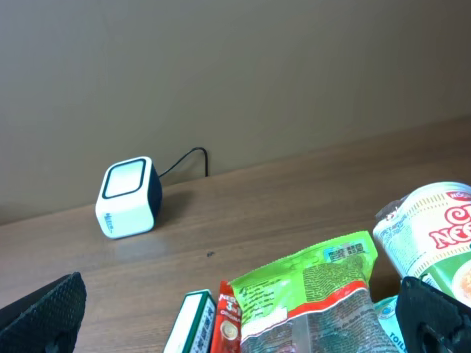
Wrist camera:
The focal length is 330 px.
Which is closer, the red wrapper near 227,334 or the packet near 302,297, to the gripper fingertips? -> The packet
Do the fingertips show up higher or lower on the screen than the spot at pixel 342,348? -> Higher
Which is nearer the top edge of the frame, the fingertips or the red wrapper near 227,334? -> The fingertips
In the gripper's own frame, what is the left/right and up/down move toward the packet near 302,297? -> Right: 5.0 cm / down: 13.4 cm
